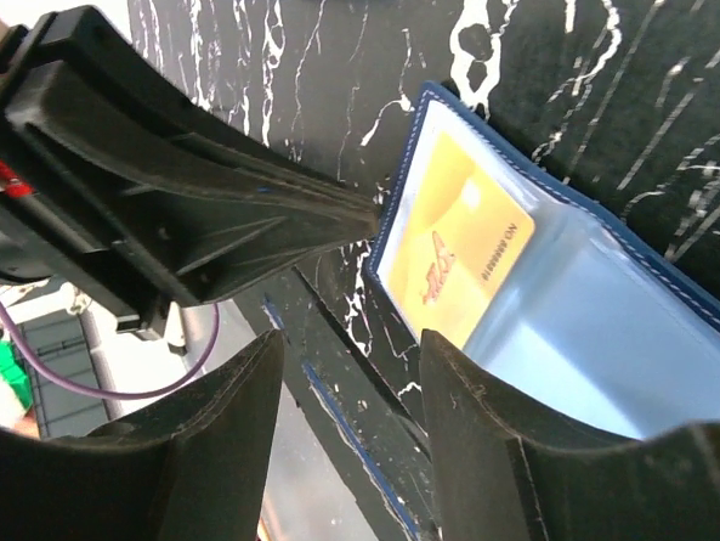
> Need to know if the surface at x=698, y=268 is further from the camera than the surface at x=488, y=271. Answer yes or no.
no
> How far is the surface at x=591, y=123 from where the picture was taken, in mm?
137
> Between the surface at x=253, y=124 and the surface at x=264, y=452, what's closest to the camera?
surface at x=264, y=452
> I want to know how far the surface at x=636, y=257 is from the camera. Give it in mm.
129
> Camera-to-surface at x=249, y=185 range, in mm?
165
> Distance from the surface at x=249, y=185 to the surface at x=264, y=452, in mm?
90
> Find the real distance, not the image one, between the surface at x=591, y=123 and the surface at x=698, y=268. Give it in mm.
49
